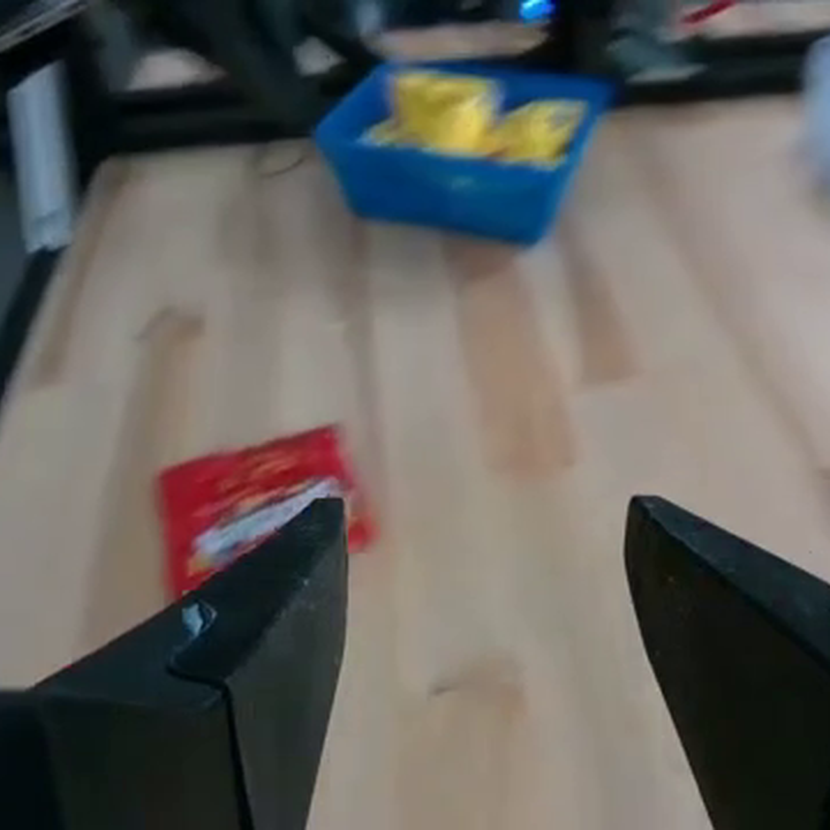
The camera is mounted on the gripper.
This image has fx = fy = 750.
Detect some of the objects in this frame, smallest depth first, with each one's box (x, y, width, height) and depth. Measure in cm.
1. red snack packet: [157, 427, 216, 170]; 31.7 cm
2. blue plastic bin: [316, 62, 297, 182]; 42.8 cm
3. yellow snack packet: [390, 71, 110, 83]; 43.0 cm
4. yellow snack packet: [493, 99, 93, 67]; 43.7 cm

